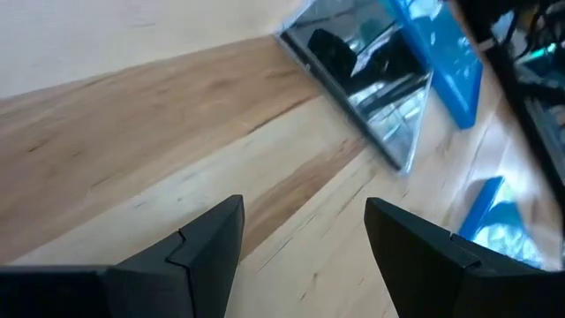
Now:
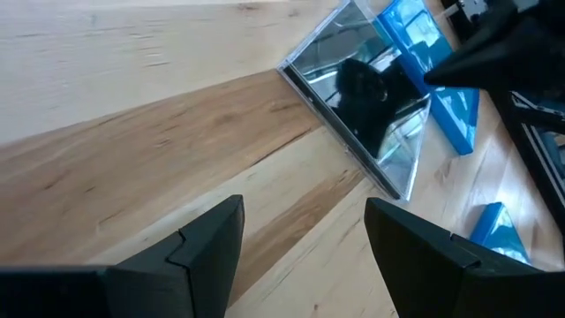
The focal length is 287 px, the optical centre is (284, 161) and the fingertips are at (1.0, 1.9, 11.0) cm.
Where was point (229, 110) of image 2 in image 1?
[222, 76]
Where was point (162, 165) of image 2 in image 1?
[155, 130]
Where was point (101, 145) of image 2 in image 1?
[89, 107]
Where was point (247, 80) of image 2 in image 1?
[242, 45]
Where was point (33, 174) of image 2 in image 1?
[15, 136]
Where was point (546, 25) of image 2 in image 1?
out of view
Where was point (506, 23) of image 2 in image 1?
out of view
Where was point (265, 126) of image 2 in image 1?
[261, 94]
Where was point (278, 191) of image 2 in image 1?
[276, 160]
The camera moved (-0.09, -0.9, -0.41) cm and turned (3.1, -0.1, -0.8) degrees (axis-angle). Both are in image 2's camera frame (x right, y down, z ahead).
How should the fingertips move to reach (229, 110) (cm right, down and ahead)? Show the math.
Same point in image 1: (222, 76)
Lens distortion: small
Corrected for the turn = (222, 76) rotated by (-3.1, 0.1, 0.8) degrees = (224, 92)
Shift in y = 92 - 110 = -18 px
Pixels from centre = 92 - 161 = -69 px
Depth = (focal length * move down - pixels from centre * move ahead) / shift = (287 * (-0.9) - (-69) * (-0.41)) / (-18) = (-258.3 - 28.29) / (-18) = -286.59 / (-18) = 15.9 cm
Right of the camera = (x - centre x) * depth / focal length = (229 - 284) * 15.9 / 287 = -3.0 cm
Down from the camera = (y - centre y) * depth / focal length = (110 - 161) * 15.9 / 287 = -2.8 cm
Offset = (right, down, depth) - fingertips = (-3.0, -2.8, 15.9) - (1.0, 1.9, 11.0) = (-4.0, -4.7, 4.9) cm
If I closed now, would that point be between the fingertips? no
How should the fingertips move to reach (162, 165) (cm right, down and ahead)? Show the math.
Same point in image 1: (155, 130)
Lens distortion: small
Corrected for the turn = (155, 130) rotated by (-3.1, 0.1, 0.8) degrees = (157, 144)
Shift in y = 144 - 165 = -21 px
Pixels from centre = 144 - 161 = -17 px
Depth = (focal length * move down - pixels from centre * move ahead) / shift = (287 * (-0.9) - (-17) * (-0.41)) / (-21) = (-258.3 - 6.97) / (-21) = -265.27 / (-21) = 12.6 cm
Right of the camera = (x - centre x) * depth / focal length = (162 - 284) * 12.6 / 287 = -5.4 cm
Down from the camera = (y - centre y) * depth / focal length = (165 - 161) * 12.6 / 287 = 0.2 cm
Offset = (right, down, depth) - fingertips = (-5.4, 0.2, 12.6) - (1.0, 1.9, 11.0) = (-6.4, -1.7, 1.6) cm
If I closed now, would that point be between the fingertips? no
